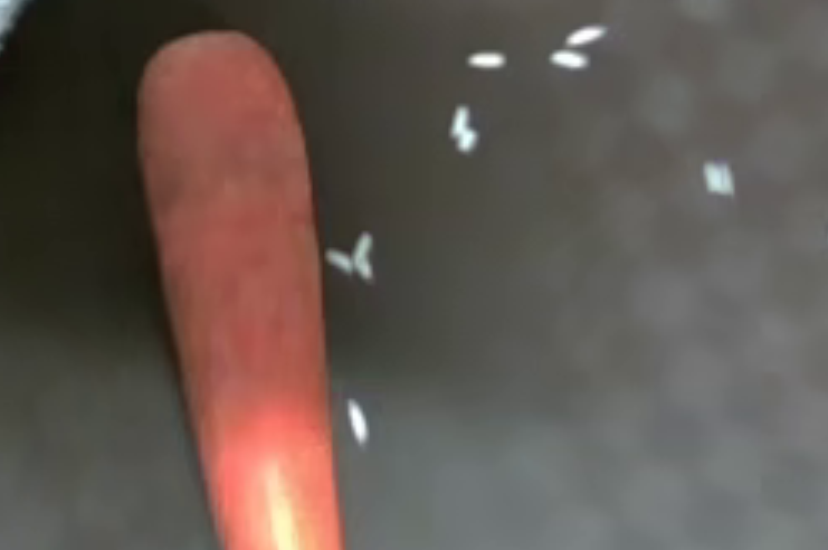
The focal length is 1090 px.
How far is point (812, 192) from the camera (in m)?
0.22
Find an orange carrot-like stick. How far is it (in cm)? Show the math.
Pixel: (222, 159)
Edge pixels: (196, 426), (325, 403)
Apparent size = sqrt((325 - 196)**2 + (426 - 403)**2) = 131 px
True size ~ 2.3 cm
Distance from the camera = focal length * true size / apparent size = 1090 * 2.3 / 131 = 19.1 cm
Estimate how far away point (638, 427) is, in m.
0.21
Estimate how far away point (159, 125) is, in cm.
19.2
